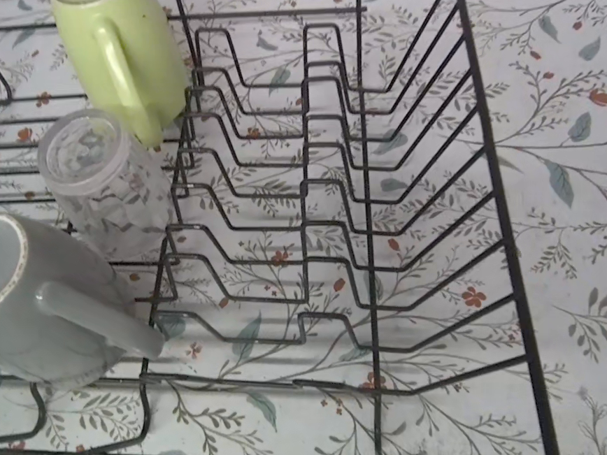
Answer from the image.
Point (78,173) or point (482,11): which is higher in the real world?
point (78,173)
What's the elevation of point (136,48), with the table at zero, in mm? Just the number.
99
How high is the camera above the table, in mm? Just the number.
325
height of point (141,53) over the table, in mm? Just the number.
94
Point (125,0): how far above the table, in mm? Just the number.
124
